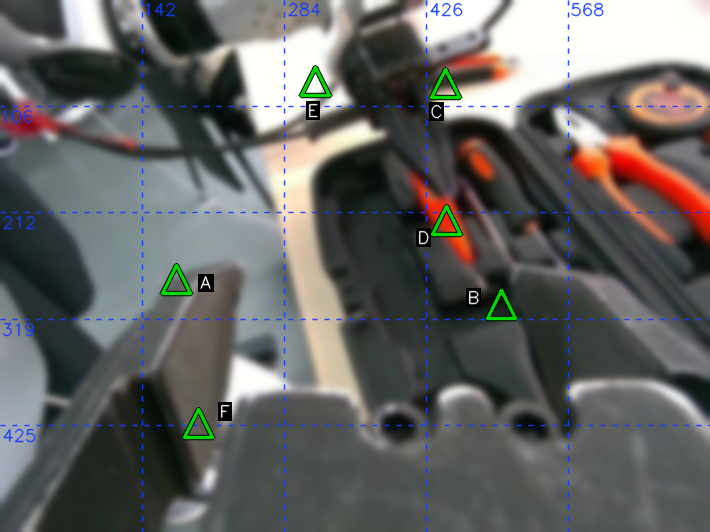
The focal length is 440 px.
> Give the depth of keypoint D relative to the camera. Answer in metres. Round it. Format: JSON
{"result_m": 0.26}
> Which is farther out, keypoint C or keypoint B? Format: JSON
{"result": "keypoint C"}
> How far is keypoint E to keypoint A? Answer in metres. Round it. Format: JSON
{"result_m": 0.41}
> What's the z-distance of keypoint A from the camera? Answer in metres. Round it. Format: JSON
{"result_m": 0.08}
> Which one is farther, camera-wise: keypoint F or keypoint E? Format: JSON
{"result": "keypoint E"}
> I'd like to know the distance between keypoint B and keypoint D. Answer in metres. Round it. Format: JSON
{"result_m": 0.06}
